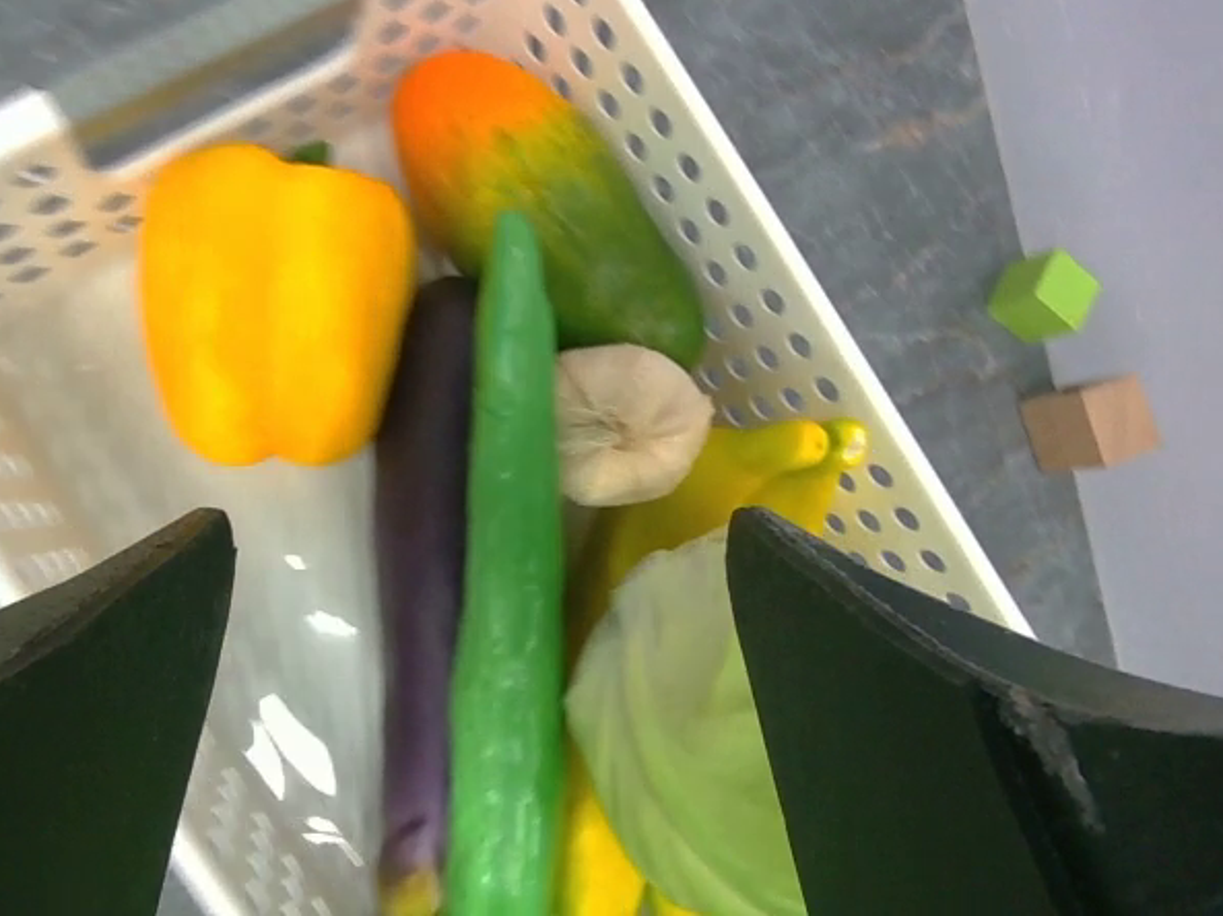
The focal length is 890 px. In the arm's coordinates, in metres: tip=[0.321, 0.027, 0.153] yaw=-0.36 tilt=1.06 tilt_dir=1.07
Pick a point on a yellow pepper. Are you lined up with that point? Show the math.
Yellow pepper: pixel (277, 240)
Going straight down, the gripper lands at: (393, 539)
Offset right in the picture ≈ -0.034 m
Offset up in the picture ≈ 0.074 m
Picture right, in the arm's axes = (cos(yaw), sin(yaw)) = (cos(-0.36), sin(-0.36)) = (0.936, -0.352)
Picture up, in the arm's axes = (-sin(yaw), cos(yaw)) = (0.352, 0.936)
Move = offset right · picture right + offset up · picture up = -0.034 · (0.936, -0.352) + 0.074 · (0.352, 0.936) = (-0.006, 0.081) m
Goal = tip + move = (0.321, 0.027) + (-0.006, 0.081) = (0.315, 0.108) m
Length of the move = √((-0.006)² + 0.081²) = 0.081 m
Lined up (within 0.02 m)? 0.081 ≥ 0.02, so no
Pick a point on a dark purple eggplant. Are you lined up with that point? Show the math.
Dark purple eggplant: pixel (423, 436)
Going straight down, the gripper lands at: (393, 539)
Offset right in the picture ≈ 0.007 m
Offset up in the picture ≈ 0.028 m
Picture right, in the arm's axes = (cos(yaw), sin(yaw)) = (cos(-0.36), sin(-0.36)) = (0.936, -0.352)
Picture up, in the arm's axes = (-sin(yaw), cos(yaw)) = (0.352, 0.936)
Move = offset right · picture right + offset up · picture up = 0.007 · (0.936, -0.352) + 0.028 · (0.352, 0.936) = (0.016, 0.024) m
Goal = tip + move = (0.321, 0.027) + (0.016, 0.024) = (0.337, 0.051) m
Length of the move = √(0.016² + 0.024²) = 0.029 m
Lined up (within 0.02 m)? 0.029 ≥ 0.02, so no
